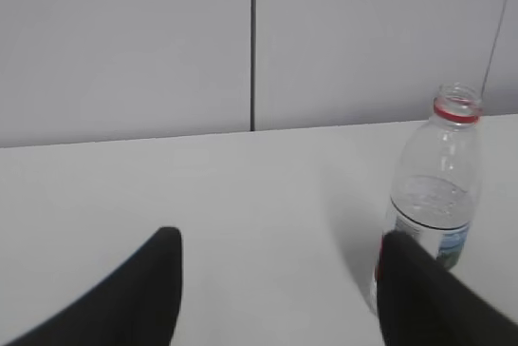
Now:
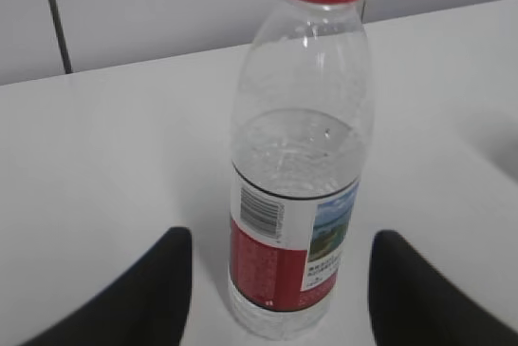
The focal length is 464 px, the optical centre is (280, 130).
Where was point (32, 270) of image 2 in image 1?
[317, 256]
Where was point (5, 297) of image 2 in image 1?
[304, 266]
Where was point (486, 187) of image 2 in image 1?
out of view
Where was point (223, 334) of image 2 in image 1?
hidden
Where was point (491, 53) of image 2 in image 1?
out of view
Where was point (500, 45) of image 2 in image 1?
out of view
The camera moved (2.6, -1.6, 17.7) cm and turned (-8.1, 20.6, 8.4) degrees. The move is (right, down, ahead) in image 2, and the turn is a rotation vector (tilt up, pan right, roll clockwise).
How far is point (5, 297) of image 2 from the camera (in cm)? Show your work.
Match in image 1: (304, 266)
Lens distortion: small
Without the rotation = (304, 266) rotated by (8.1, -20.6, -8.4) degrees = (150, 208)
Parallax in x = 150 - 5 = 145 px
Pixels from centre = 150 - 280 = -130 px
Depth = (focal length * move right - pixels from centre * move ahead) / parallax = (464 * 2.6 - (-130) * 17.7) / 145 = (1206.4 - (-2301)) / 145 = 3507.4 / 145 = 24.2 cm
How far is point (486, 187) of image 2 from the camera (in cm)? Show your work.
Match in image 1: out of view, so can't triangulate
Estimated depth ~ 36.2 cm
